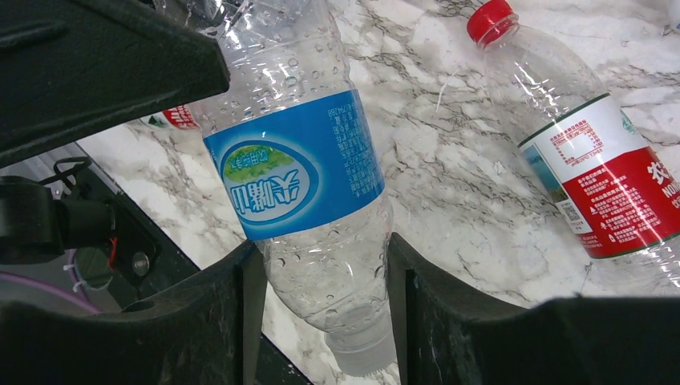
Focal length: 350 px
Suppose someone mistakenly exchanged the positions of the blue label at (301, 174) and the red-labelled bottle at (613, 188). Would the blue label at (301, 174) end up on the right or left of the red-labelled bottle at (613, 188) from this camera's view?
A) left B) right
B
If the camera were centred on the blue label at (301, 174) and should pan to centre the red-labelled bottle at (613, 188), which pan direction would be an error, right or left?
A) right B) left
B
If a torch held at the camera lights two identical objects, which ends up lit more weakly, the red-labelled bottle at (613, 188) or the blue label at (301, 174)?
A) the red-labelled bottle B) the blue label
A
